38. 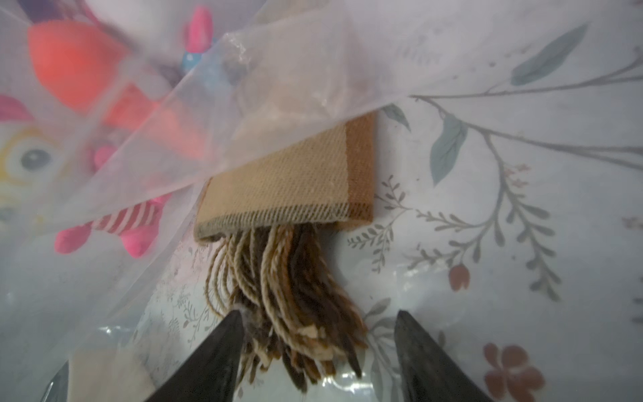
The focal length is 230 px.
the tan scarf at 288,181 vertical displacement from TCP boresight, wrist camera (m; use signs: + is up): 0.038
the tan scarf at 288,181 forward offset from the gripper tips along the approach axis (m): 0.056
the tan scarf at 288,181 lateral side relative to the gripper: left
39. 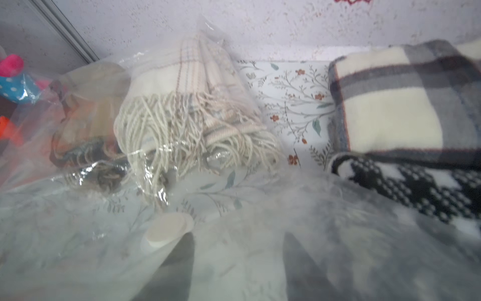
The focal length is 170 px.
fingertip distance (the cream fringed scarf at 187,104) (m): 0.208
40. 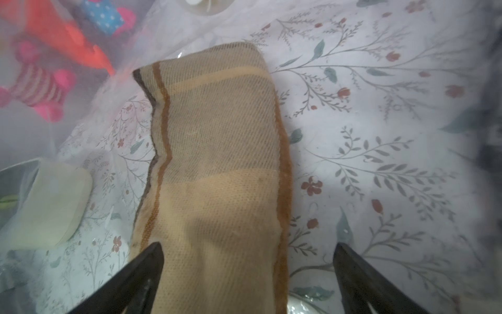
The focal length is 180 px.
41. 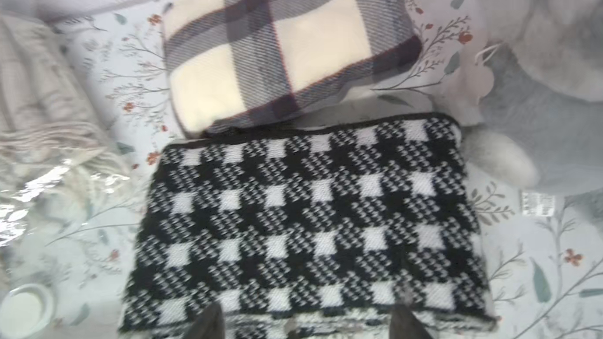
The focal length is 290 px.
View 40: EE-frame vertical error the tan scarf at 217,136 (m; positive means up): 0.035
